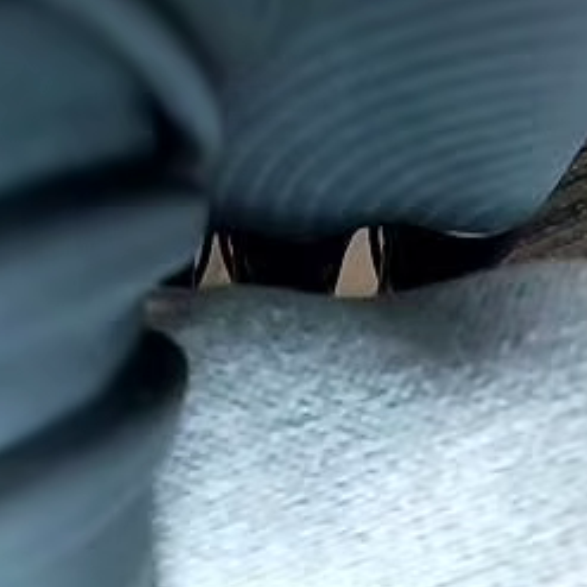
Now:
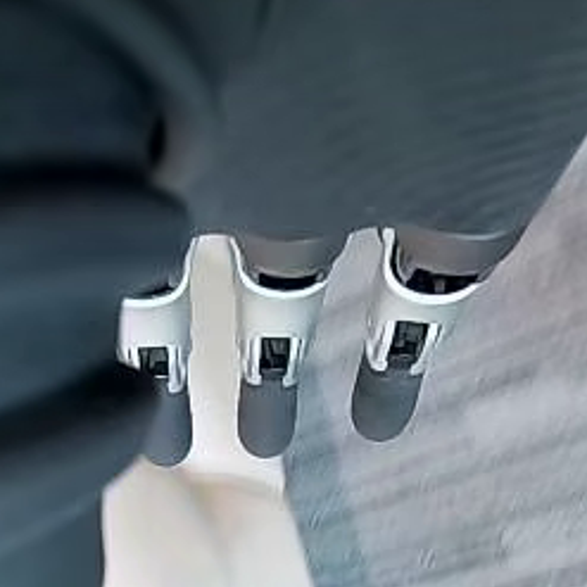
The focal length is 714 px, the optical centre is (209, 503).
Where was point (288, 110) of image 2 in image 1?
on the gripper
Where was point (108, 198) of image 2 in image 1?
on the gripper
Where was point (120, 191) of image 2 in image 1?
on the gripper
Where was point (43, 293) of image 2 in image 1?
on the gripper
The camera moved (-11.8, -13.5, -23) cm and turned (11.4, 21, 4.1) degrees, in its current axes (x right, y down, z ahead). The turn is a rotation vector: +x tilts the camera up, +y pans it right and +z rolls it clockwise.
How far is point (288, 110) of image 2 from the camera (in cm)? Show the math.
Match in image 1: it moves with the camera, so can't triangulate
Estimated depth ≈ 6.7 cm
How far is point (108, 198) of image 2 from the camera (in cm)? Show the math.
Match in image 1: it moves with the camera, so can't triangulate
Estimated depth ≈ 5.4 cm
